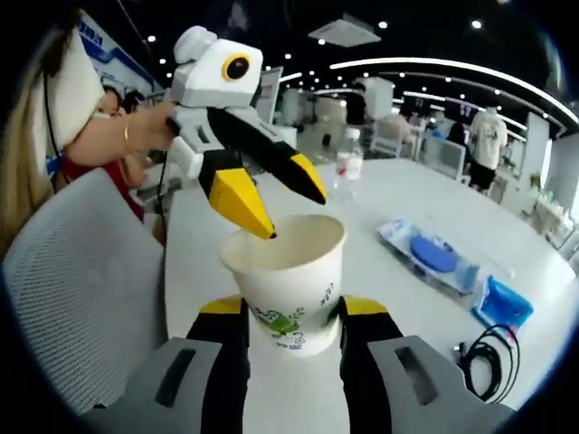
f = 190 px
I'm wondering how far the paper cup at column 288, row 282 is from pixel column 166, row 189. Use centimeters. Round it.
Answer: 148 cm
Estimate the camera's range to pixel column 160, row 256. Use centimeters. Round it.
Answer: 26 cm
Taking the paper cup at column 288, row 282 as the closer one, how much farther is pixel column 293, row 79, in centimeters? Round it.
Answer: 449 cm
What's the z-distance of pixel column 380, row 153 from the camera, in centimeters? Round it.
Answer: 276 cm
At what distance from the camera does pixel column 142, row 306 appear, in centimeters? Round it.
Answer: 16 cm
Please report the distance between the lens and pixel column 349, row 307. Use centimeters. Round it.
Answer: 9 cm
